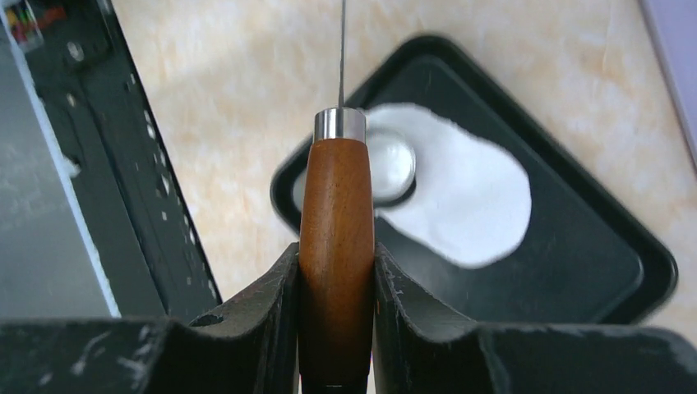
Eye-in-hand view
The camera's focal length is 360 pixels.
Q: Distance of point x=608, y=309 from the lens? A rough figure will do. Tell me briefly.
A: Looks like 14 in.
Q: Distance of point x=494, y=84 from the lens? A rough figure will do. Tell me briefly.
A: Looks like 13 in.
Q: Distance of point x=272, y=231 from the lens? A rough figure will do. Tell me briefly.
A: Looks like 15 in.
